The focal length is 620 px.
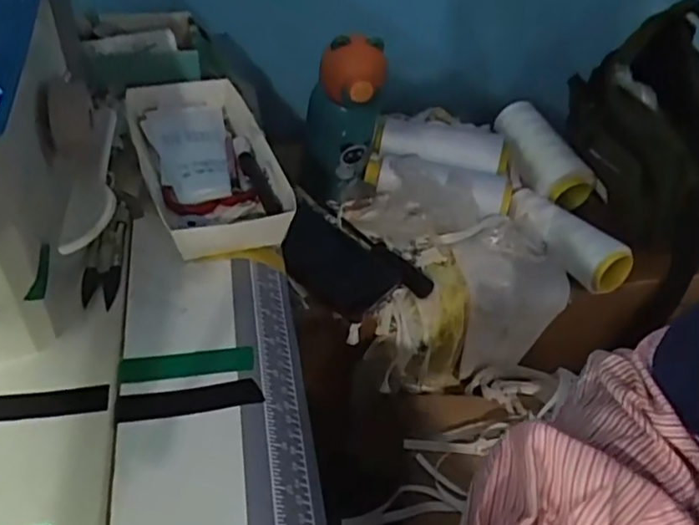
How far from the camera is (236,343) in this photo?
388mm

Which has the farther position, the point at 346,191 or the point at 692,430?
the point at 346,191

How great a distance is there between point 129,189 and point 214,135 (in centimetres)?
9.2

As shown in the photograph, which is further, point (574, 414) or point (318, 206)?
point (318, 206)

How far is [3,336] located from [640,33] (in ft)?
2.58

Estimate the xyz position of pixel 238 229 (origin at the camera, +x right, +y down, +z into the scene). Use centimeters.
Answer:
(-7.6, -2.3, 42.8)

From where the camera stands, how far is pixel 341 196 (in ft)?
2.57

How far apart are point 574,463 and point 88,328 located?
28.9 cm

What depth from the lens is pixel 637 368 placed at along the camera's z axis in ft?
1.14

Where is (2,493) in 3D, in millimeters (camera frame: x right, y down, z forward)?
(-172, 114, 311)

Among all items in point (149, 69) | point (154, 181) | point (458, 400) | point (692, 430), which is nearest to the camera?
point (692, 430)

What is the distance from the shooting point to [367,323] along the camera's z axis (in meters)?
0.65

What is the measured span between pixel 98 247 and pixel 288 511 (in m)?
0.23

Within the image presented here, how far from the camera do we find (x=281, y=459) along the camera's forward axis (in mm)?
340

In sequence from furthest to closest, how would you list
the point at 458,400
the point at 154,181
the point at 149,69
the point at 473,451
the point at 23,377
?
the point at 458,400
the point at 473,451
the point at 149,69
the point at 154,181
the point at 23,377

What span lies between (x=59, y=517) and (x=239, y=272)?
0.619ft

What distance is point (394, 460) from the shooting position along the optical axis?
720mm

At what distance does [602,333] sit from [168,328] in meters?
0.58

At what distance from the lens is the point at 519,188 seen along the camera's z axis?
84.6cm

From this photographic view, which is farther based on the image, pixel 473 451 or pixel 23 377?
pixel 473 451

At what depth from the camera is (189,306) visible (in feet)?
1.32

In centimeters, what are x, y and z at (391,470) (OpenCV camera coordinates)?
(4.9, 24.3, 72.8)

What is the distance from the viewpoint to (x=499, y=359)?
2.579 feet
